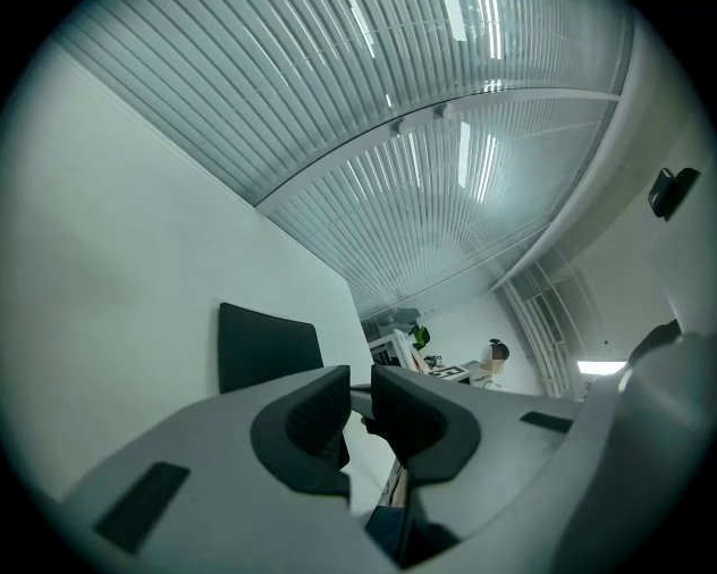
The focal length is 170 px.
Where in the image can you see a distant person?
[495, 356]

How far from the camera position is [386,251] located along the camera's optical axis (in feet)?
2.167

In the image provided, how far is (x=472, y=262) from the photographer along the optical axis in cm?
119.4

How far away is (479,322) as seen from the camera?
313.3 cm

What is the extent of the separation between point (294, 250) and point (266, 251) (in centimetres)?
10.1

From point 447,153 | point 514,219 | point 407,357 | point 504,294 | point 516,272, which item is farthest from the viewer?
point 504,294

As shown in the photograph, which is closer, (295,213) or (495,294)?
(295,213)

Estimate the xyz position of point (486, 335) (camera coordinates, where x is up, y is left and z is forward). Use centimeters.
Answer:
(-104.0, -271.6, 308.0)

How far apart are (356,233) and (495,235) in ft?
3.216

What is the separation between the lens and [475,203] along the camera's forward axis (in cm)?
56.2

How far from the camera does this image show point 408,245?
68.4 cm

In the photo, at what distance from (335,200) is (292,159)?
14.1 cm

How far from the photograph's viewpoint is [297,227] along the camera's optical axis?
421mm

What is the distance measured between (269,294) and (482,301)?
4.073 m

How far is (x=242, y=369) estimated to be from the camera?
0.163 m

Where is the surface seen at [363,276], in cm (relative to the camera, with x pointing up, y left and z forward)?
(4.9, -2.3, 77.2)

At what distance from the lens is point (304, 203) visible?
1.214 feet

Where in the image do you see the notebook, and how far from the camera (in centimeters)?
[267, 349], 20.8 centimeters

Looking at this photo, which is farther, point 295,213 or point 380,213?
point 380,213
